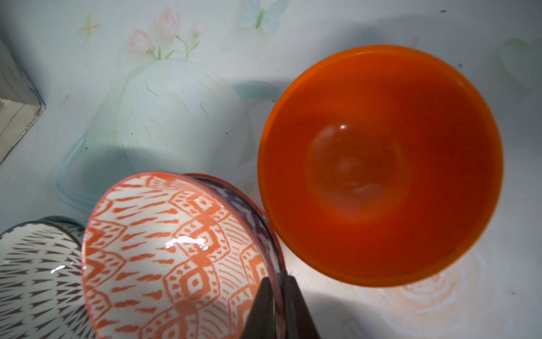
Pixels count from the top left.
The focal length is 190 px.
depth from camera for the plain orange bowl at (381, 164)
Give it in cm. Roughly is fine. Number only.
14

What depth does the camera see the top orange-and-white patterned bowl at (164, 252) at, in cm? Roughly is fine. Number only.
13

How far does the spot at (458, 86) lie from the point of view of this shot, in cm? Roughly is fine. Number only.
9

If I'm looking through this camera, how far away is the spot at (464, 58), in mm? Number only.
138

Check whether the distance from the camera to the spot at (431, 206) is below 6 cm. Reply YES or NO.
NO

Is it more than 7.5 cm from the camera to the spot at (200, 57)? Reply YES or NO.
YES

